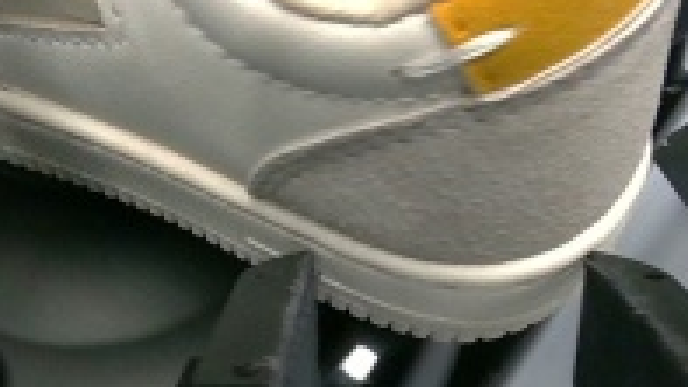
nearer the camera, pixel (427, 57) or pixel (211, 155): pixel (427, 57)
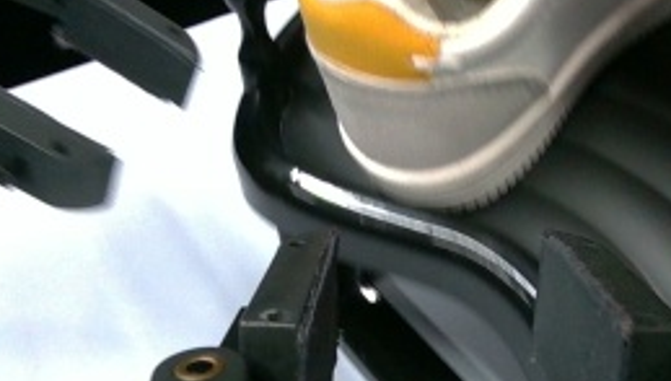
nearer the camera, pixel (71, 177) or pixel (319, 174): pixel (71, 177)
